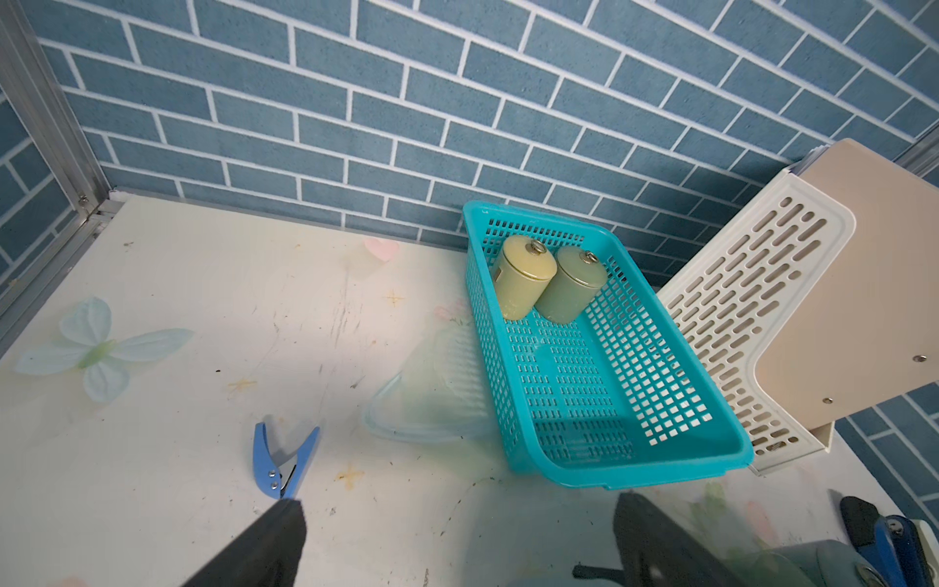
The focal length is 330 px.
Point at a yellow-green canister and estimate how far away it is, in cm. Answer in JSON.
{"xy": [582, 276], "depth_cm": 45.3}
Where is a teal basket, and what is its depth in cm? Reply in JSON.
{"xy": [614, 414], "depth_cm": 43.8}
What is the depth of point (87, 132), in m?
0.40
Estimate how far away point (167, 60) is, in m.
0.36
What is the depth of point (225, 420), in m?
0.30
